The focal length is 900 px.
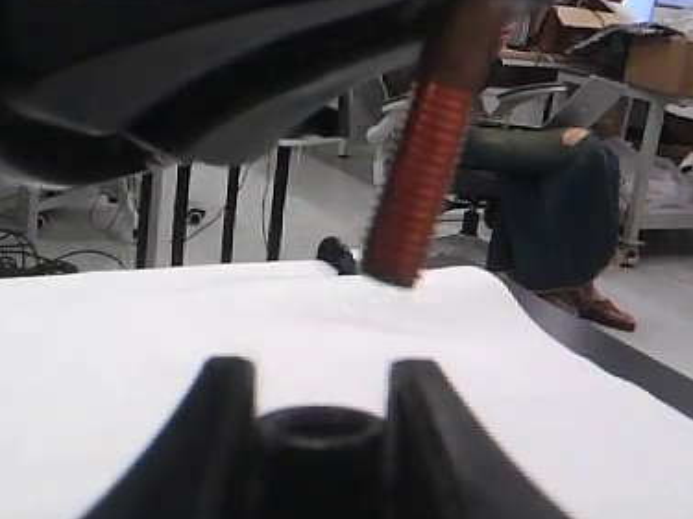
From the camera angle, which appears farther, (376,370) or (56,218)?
(56,218)

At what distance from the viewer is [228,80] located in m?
0.146

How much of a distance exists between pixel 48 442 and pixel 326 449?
1.320 feet

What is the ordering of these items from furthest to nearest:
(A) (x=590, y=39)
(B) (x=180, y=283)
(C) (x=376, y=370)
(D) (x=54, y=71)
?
(A) (x=590, y=39) > (B) (x=180, y=283) > (C) (x=376, y=370) > (D) (x=54, y=71)

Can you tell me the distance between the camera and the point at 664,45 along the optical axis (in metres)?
3.434

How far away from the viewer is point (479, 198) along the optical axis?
2.914m

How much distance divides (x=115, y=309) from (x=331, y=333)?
15.4cm

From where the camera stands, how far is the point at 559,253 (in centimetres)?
275.6

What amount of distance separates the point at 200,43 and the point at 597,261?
278.3 centimetres

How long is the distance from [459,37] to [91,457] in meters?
0.393

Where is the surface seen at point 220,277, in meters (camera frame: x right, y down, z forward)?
(-0.101, 0.015, 0.730)

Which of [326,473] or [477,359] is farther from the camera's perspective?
[477,359]

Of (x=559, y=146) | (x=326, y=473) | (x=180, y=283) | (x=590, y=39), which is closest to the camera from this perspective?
(x=326, y=473)

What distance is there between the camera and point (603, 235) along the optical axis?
2771mm

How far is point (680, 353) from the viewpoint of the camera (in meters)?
2.813

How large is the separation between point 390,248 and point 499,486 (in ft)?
0.148

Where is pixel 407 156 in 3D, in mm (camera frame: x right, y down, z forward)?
(8, -14, 123)

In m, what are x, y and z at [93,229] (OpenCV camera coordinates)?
(-0.883, -0.103, 3.143)

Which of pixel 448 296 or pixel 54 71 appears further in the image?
pixel 448 296

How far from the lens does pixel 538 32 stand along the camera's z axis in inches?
147.24

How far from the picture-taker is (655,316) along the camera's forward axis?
3.118 m

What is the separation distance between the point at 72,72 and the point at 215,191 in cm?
334.8

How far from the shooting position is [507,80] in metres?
3.644
